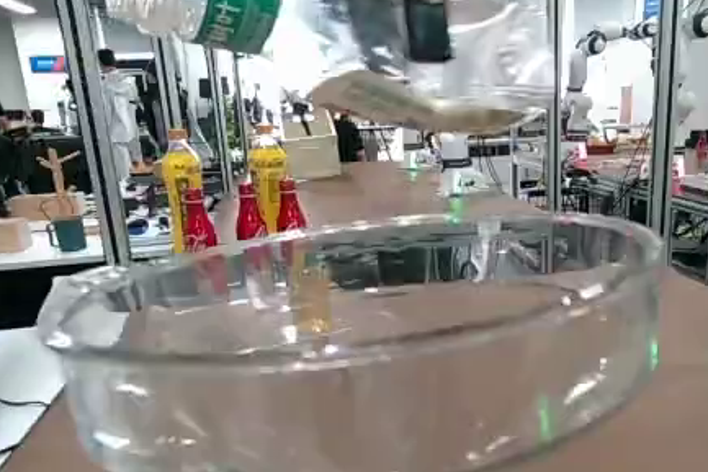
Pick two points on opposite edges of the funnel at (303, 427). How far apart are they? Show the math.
Real span: about 8.5 cm
Edge pixels: (79, 431), (594, 423)
Span in the image = sqrt((594 - 79)^2 + (431 - 423)^2) = 515 px
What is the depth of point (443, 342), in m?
0.089
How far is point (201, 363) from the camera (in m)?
0.092
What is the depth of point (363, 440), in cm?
9.1
